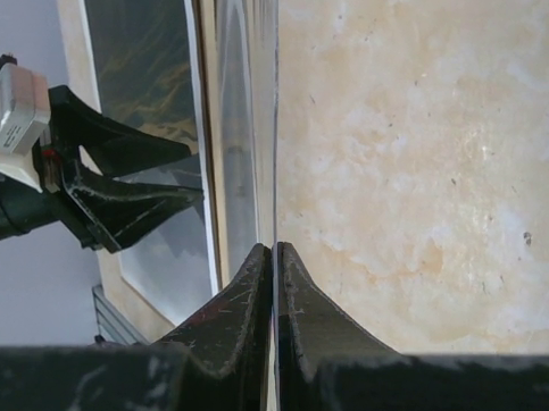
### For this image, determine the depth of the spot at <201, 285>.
roughly 51.3 cm

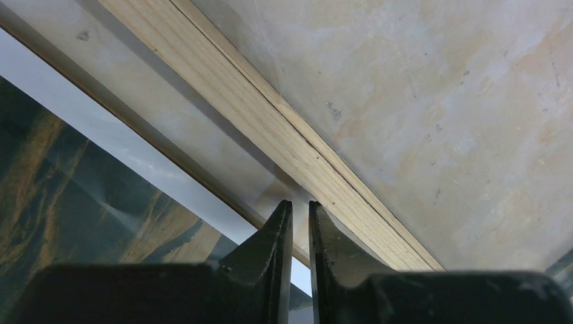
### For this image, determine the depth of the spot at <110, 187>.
roughly 13.0 cm

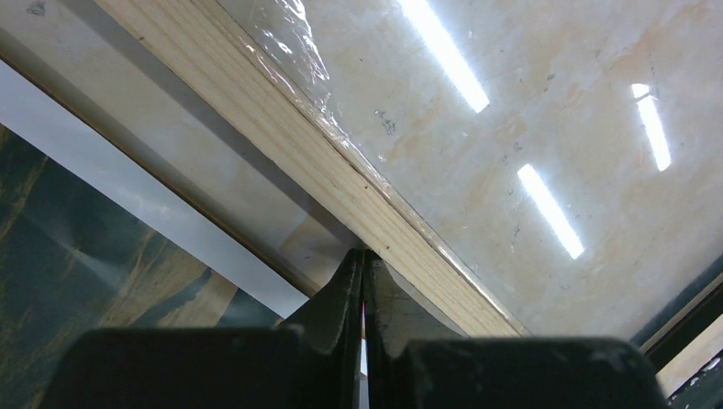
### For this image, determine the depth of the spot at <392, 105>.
roughly 13.4 cm

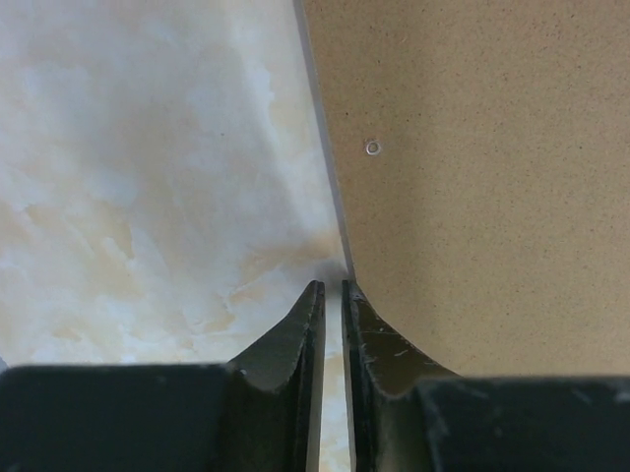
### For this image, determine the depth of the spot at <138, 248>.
roughly 15.4 cm

